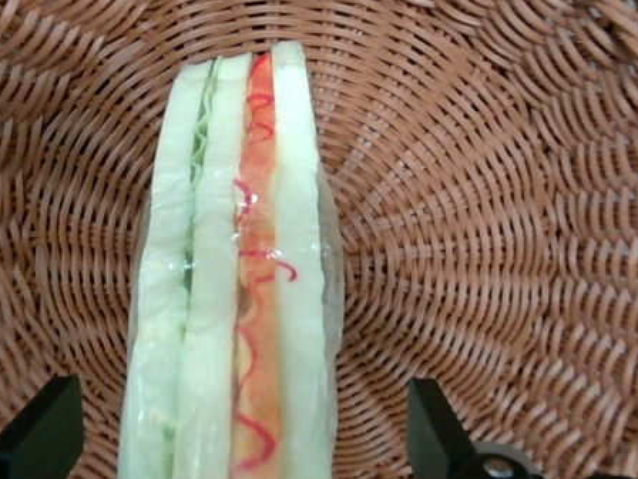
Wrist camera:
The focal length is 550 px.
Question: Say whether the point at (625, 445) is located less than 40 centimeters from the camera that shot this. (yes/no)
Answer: yes

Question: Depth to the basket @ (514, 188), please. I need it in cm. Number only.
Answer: 21.9

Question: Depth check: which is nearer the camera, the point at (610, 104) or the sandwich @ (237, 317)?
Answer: sandwich @ (237, 317)

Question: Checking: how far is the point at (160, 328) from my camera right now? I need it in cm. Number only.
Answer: 13.8

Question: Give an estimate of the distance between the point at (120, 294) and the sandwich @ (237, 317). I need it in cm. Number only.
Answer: 11.1

